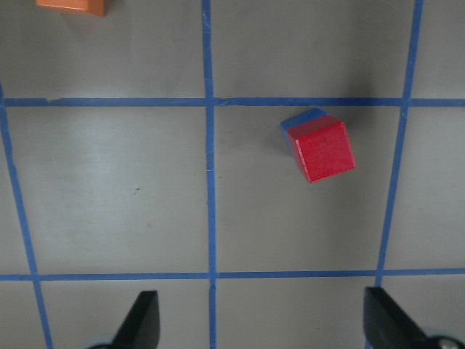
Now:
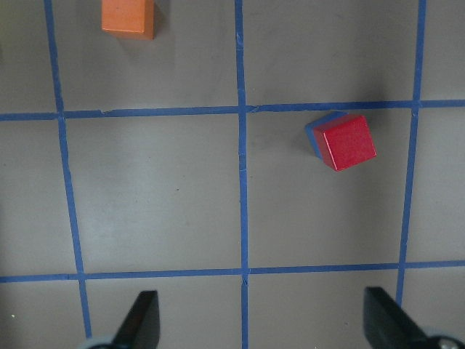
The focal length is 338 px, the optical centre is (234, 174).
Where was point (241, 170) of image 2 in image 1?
[208, 170]
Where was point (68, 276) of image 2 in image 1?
[21, 277]
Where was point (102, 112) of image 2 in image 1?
[48, 100]
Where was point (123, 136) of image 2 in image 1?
[73, 129]
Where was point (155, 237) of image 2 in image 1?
[114, 239]
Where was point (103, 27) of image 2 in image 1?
[39, 3]
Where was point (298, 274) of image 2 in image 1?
[268, 279]
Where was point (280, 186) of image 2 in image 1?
[252, 188]
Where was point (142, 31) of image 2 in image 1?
[85, 8]
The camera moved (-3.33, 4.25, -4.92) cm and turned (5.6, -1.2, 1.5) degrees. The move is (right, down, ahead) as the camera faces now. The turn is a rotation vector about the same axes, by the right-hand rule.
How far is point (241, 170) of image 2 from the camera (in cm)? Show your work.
In image 1: (208, 170)
Lens distortion: small
Corrected for the turn = (208, 170) rotated by (-5.6, 1.2, -1.5) degrees = (215, 204)
Parallax in y = 204 - 170 = 34 px
Pixels from centre = 204 - 174 = 30 px
Depth = (focal length * move down - pixels from centre * move ahead) / parallax = (338 * 4.25 - 30 * (-4.92)) / 34 = (1436.5 - (-147.6)) / 34 = 1584.1 / 34 = 46.6 cm
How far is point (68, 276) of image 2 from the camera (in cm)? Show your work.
In image 1: (21, 277)
Lens distortion: small
Corrected for the turn = (21, 277) rotated by (-5.6, 1.2, -1.5) degrees = (27, 318)
Parallax in y = 318 - 276 = 42 px
Pixels from centre = 318 - 174 = 144 px
Depth = (focal length * move down - pixels from centre * move ahead) / parallax = (338 * 4.25 - 144 * (-4.92)) / 42 = (1436.5 - (-708.48)) / 42 = 2144.98 / 42 = 51.1 cm
